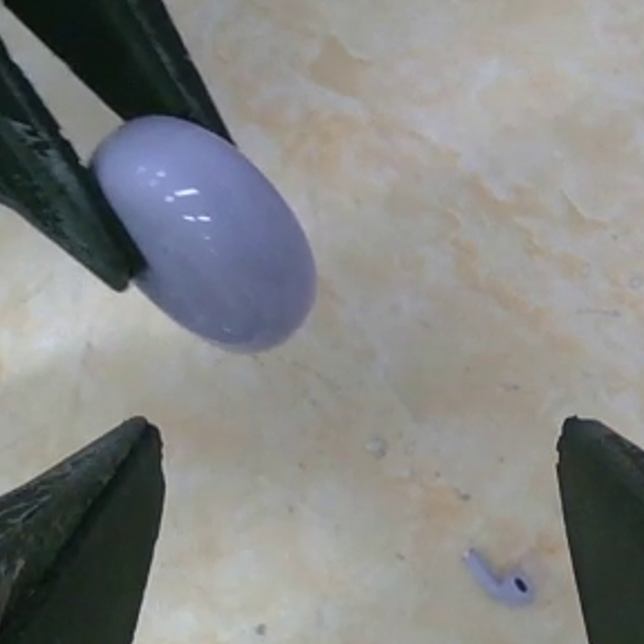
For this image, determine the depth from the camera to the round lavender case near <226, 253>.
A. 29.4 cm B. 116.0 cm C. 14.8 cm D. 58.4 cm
C
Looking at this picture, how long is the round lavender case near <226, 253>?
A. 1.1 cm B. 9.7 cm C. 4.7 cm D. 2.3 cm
C
